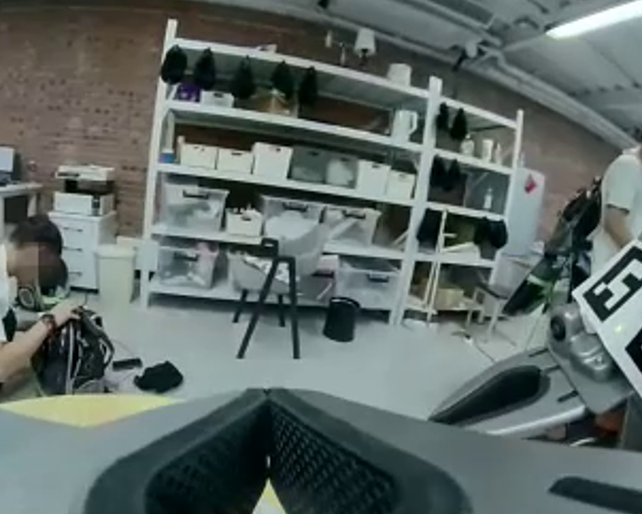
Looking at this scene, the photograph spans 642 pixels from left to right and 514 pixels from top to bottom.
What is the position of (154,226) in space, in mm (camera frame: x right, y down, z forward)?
(-1154, -206, 2024)

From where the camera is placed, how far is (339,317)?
2.287 metres

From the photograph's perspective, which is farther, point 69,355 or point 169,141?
point 169,141

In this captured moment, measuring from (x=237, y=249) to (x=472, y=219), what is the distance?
2194 millimetres

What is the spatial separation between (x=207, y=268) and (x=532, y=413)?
2197 millimetres

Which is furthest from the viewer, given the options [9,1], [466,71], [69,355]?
[466,71]

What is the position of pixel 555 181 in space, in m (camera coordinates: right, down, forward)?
(3.162, -0.937, 3.855)

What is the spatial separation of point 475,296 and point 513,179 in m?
1.132

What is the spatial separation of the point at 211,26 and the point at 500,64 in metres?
2.913

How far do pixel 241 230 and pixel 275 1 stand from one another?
2090 millimetres

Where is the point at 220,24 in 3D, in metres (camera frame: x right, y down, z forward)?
(-0.837, -2.086, 2.340)

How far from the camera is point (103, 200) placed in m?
2.002

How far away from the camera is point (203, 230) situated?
2131 mm

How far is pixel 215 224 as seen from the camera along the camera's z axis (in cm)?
217.8

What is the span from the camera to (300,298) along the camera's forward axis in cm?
238.6

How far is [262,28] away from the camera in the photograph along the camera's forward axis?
2469mm

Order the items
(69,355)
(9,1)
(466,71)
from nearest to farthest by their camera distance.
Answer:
(69,355) → (9,1) → (466,71)

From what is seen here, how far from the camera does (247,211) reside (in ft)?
7.597

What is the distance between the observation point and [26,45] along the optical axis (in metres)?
1.777

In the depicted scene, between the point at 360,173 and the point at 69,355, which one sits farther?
the point at 360,173

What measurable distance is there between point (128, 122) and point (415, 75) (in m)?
2.794

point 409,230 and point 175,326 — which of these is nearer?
point 175,326

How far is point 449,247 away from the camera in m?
2.854
